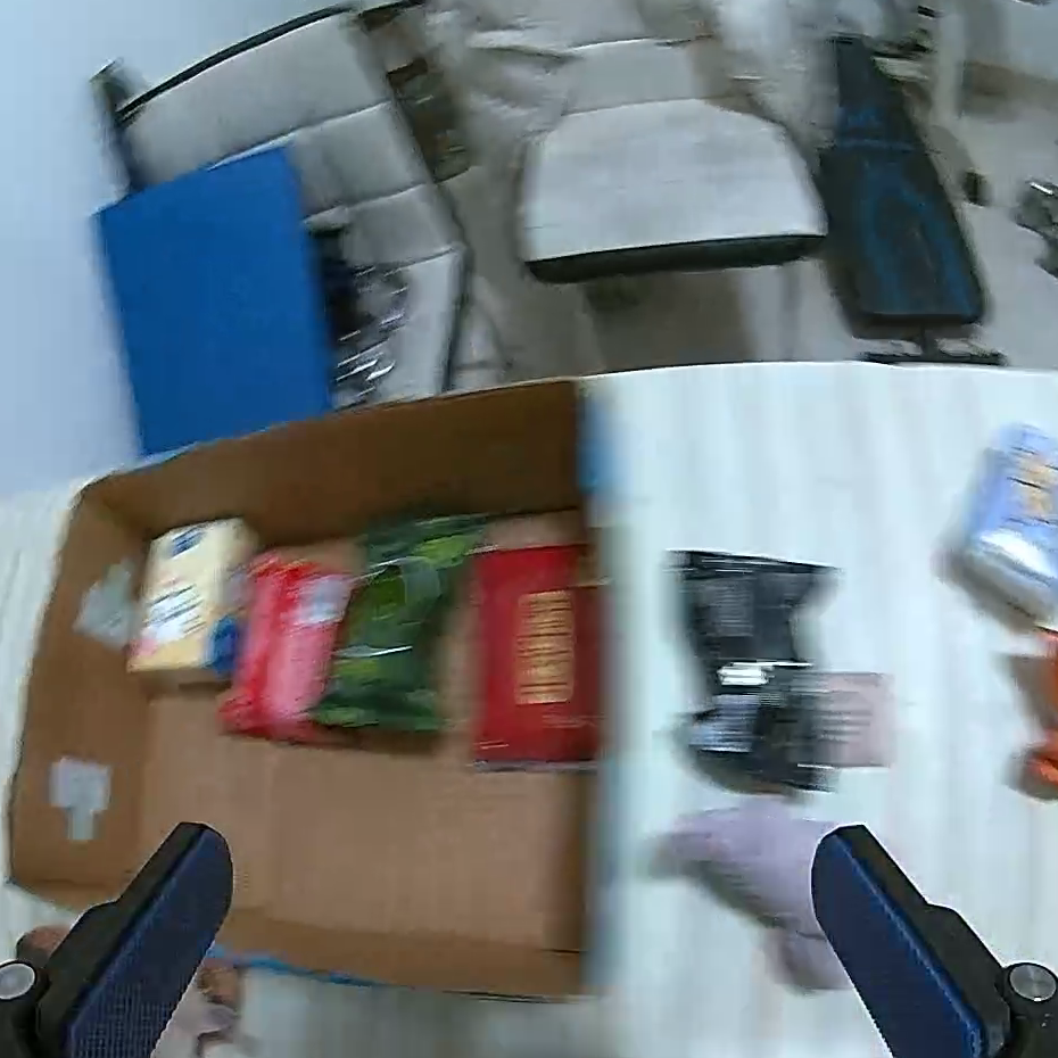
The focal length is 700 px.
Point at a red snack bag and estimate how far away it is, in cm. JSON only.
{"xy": [539, 654], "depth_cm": 34.8}
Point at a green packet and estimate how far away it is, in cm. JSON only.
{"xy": [382, 675], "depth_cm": 33.5}
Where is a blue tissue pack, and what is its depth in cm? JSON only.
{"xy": [1039, 501], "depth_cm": 29.0}
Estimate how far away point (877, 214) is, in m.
1.050
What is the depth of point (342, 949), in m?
0.288
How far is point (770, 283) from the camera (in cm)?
122.3
